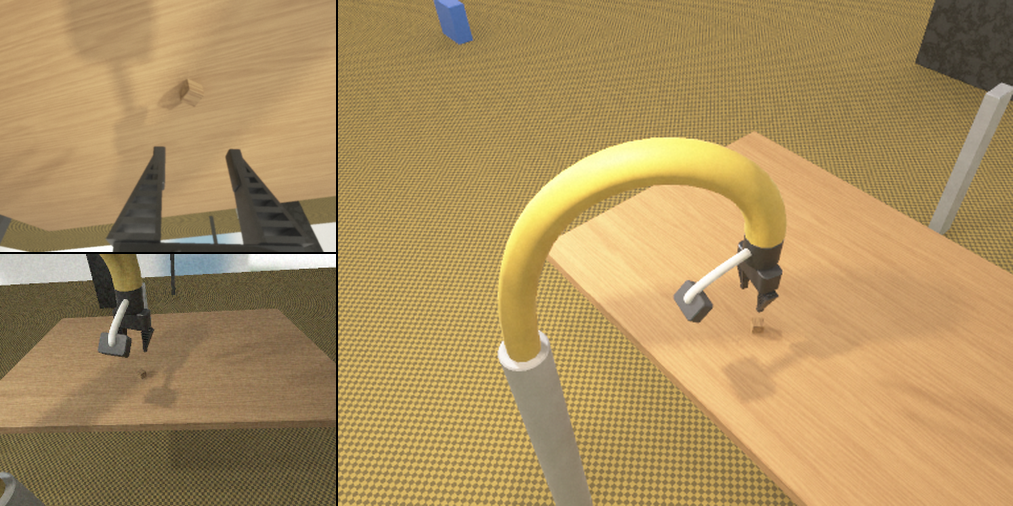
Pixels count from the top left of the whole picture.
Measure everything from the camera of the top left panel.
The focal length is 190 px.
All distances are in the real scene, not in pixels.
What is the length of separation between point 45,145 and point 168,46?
10.34 inches

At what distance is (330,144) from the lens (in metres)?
0.354

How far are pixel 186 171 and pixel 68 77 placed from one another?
11.20 inches

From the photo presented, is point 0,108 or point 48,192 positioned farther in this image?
point 48,192

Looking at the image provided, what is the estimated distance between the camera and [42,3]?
0.553 ft

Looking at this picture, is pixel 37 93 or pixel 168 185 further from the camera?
pixel 168 185

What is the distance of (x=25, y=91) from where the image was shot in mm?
238

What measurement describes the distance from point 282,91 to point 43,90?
305 millimetres

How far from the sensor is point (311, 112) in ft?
0.948

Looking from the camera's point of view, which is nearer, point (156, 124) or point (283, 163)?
point (156, 124)

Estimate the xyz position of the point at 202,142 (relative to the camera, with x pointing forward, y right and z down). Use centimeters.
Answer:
(33.4, 6.0, 2.9)

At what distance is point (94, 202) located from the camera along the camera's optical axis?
511 mm

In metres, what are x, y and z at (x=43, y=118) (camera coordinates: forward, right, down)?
(0.273, -0.177, -0.011)

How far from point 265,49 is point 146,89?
143 millimetres

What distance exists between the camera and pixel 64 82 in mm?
230

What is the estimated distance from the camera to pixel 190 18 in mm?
184

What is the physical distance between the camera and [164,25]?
18.7 cm
